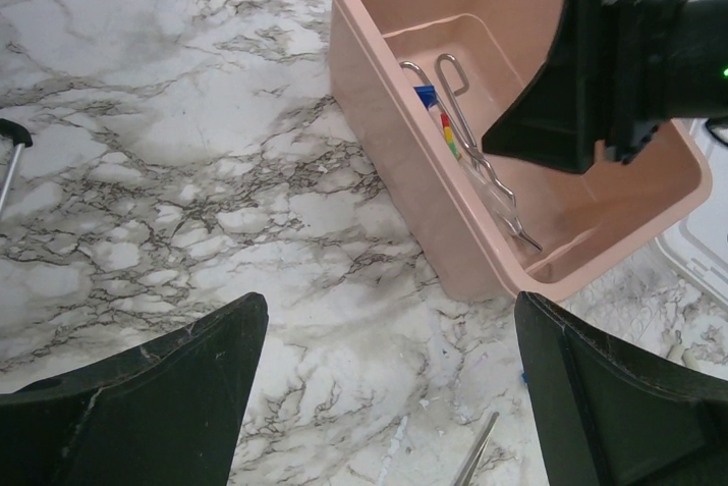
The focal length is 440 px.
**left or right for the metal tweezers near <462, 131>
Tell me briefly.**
right

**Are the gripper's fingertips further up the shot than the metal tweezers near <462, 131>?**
No.

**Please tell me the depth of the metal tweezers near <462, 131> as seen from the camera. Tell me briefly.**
Around 45.6 cm.

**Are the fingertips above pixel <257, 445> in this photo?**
Yes.

